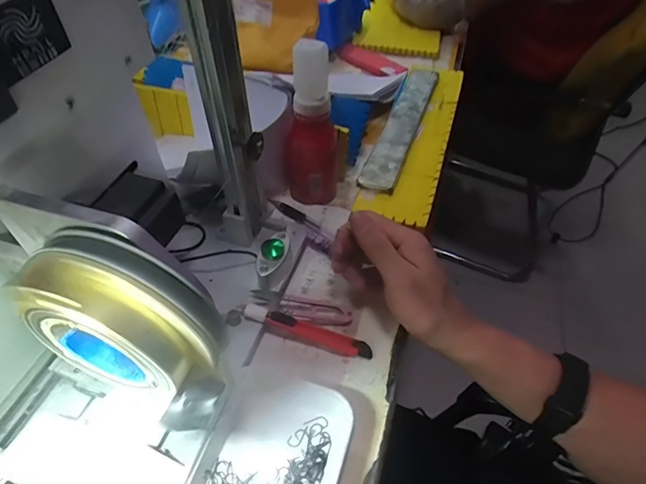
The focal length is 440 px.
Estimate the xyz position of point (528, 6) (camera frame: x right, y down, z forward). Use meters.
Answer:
(0.320, -0.368, 0.682)

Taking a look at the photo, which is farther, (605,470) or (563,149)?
(563,149)

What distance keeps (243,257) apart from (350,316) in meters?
0.125

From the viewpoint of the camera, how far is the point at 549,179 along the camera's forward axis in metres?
1.106

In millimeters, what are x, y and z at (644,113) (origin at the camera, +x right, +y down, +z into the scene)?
(991, -397, 1349)

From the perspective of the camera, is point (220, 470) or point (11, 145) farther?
point (220, 470)

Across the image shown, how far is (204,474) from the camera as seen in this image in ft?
1.076

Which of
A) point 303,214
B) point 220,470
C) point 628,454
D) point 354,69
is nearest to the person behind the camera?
point 220,470

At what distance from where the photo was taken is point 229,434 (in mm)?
350

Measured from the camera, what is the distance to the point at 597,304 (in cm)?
143.2

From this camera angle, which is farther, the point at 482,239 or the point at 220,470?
the point at 482,239

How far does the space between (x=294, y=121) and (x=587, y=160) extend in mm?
905

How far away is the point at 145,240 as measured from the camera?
9.15 inches

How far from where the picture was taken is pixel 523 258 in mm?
1304

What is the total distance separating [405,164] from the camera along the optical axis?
20.10 inches

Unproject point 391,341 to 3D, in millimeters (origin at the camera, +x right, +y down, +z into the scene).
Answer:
(65, 95, 417)

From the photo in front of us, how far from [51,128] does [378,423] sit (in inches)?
13.35

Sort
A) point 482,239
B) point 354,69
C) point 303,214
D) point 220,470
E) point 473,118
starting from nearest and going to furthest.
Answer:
point 220,470 < point 303,214 < point 354,69 < point 473,118 < point 482,239

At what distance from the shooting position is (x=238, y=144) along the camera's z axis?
38.7 centimetres

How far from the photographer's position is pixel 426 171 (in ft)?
1.672

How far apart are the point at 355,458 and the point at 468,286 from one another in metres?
1.180

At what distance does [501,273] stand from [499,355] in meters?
1.041

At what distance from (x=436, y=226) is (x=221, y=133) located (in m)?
1.046
